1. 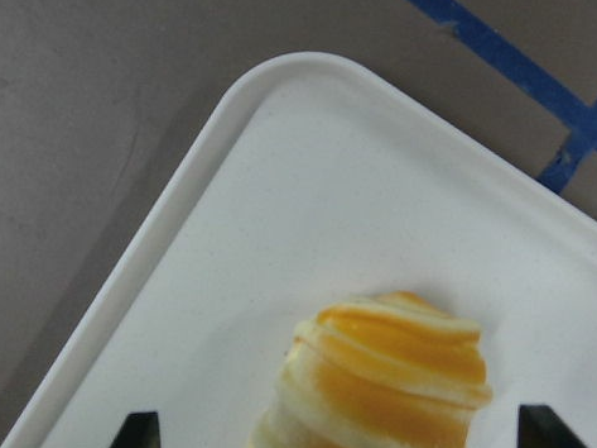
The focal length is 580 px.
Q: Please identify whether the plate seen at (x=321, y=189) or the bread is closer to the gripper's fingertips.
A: bread
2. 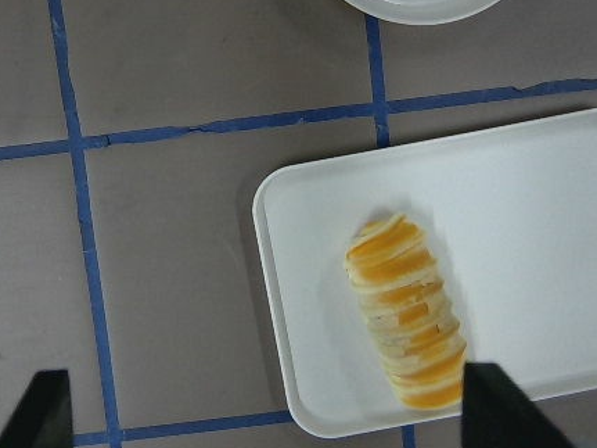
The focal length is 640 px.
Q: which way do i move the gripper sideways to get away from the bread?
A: left
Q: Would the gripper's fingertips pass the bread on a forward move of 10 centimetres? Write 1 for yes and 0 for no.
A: 0
